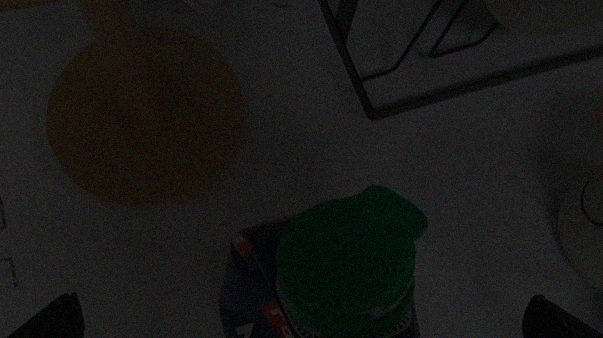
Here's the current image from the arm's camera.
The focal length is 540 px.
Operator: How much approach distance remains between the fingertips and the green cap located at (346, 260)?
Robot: 1.8 centimetres
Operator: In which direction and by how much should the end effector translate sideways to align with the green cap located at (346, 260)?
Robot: 1.4 centimetres to the right
